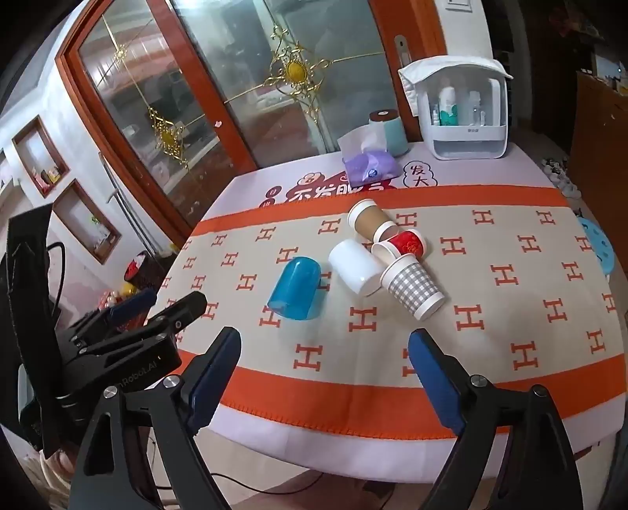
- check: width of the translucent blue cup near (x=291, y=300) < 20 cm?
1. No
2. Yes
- 2. Yes
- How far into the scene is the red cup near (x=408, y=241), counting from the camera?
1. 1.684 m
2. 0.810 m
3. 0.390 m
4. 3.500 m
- 3. 0.390 m
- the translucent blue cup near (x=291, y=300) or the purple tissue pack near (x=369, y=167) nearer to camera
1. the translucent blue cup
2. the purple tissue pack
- 1. the translucent blue cup
